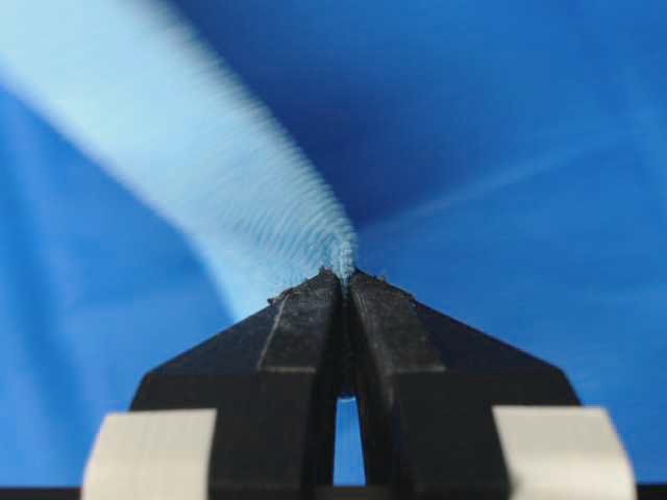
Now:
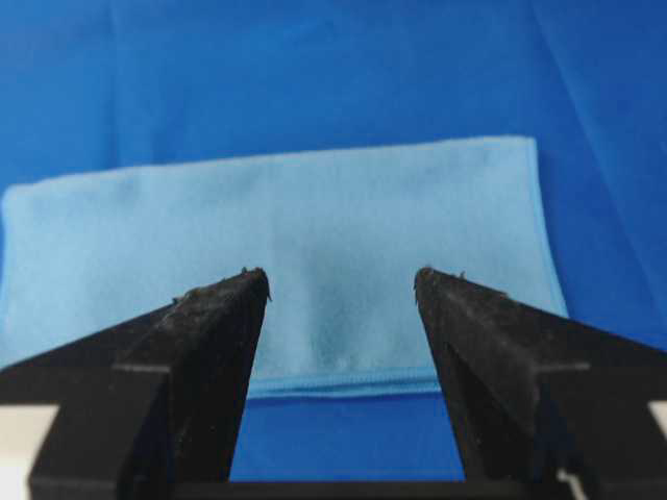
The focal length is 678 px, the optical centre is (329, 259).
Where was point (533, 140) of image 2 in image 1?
out of view
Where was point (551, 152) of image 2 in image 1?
out of view
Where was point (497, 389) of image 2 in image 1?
on the gripper
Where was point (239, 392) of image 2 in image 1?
on the gripper
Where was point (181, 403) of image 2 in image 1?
on the gripper
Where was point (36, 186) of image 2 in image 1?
out of view
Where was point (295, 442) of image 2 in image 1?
hidden
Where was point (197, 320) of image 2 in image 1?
on the gripper
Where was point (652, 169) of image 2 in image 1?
out of view
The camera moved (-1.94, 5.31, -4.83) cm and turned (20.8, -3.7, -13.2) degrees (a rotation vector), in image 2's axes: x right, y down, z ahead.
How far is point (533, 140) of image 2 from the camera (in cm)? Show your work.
In image 1: out of view, so can't triangulate
Depth by eye ≈ 38.1 cm
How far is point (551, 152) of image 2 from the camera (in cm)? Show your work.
In image 1: out of view, so can't triangulate
Depth by eye ≈ 38.8 cm
